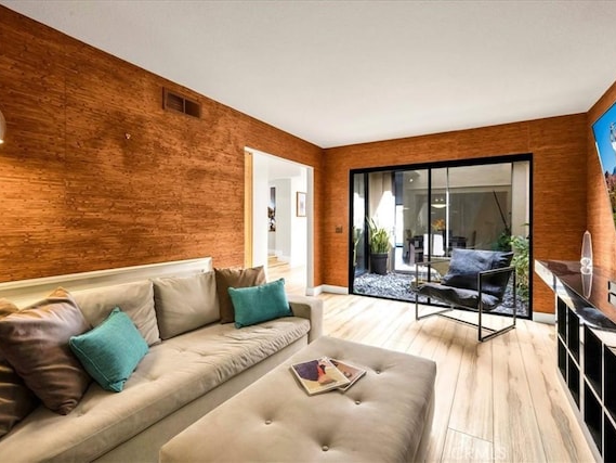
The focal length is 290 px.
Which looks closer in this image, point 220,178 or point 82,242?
point 82,242

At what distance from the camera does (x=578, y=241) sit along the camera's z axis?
3.24m

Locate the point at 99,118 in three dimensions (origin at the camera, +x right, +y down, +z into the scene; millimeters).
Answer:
(-1550, -839, 2210)

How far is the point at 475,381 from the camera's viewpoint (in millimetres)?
2227

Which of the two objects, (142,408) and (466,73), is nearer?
(142,408)

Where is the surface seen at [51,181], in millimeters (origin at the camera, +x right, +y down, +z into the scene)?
(-1707, -332, 1992)

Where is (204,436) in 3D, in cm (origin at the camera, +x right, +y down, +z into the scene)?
(-39, 78, 111)

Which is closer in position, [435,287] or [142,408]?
[142,408]

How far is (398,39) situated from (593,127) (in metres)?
2.05

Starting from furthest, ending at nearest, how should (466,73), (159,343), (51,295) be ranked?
(466,73) → (159,343) → (51,295)

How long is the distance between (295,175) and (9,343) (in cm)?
654

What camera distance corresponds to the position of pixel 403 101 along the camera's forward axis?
3.00 m

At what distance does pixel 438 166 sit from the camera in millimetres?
4105

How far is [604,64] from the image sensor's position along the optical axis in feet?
7.26

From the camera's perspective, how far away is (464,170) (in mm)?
4133

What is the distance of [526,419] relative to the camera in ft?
5.89

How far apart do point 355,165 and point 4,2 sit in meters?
3.92

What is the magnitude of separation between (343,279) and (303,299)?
7.96 ft

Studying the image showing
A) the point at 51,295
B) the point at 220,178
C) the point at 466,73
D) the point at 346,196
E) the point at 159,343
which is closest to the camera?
the point at 51,295

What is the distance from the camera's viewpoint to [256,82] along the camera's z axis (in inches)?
105

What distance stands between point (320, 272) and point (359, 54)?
3511 millimetres

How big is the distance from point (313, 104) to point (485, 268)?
2735 millimetres

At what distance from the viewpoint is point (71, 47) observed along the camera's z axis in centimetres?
208
